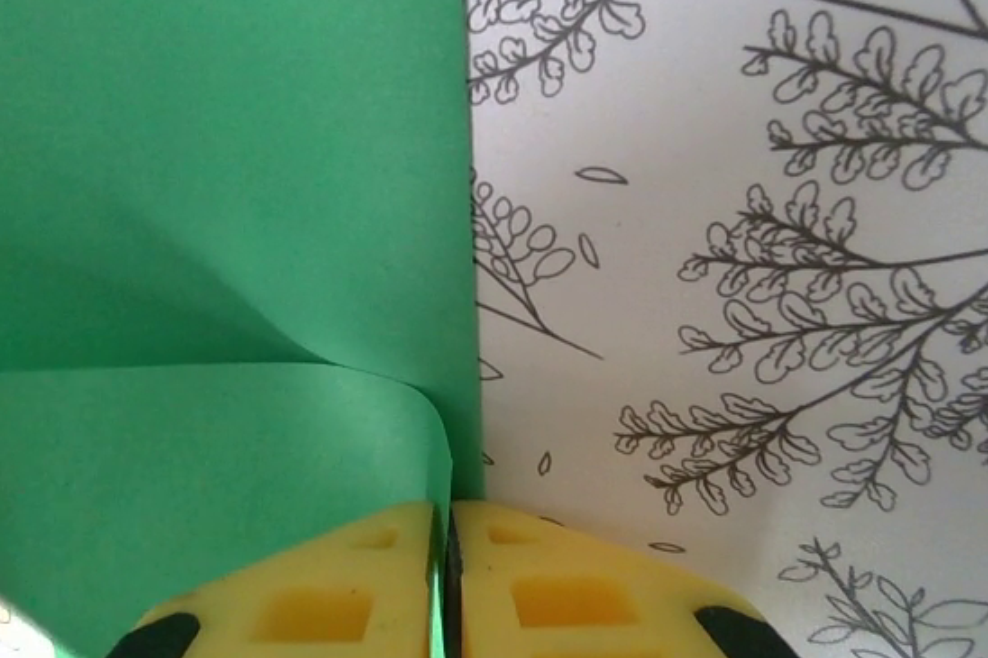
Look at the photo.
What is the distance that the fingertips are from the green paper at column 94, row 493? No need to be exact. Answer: The gap is 54 millimetres.
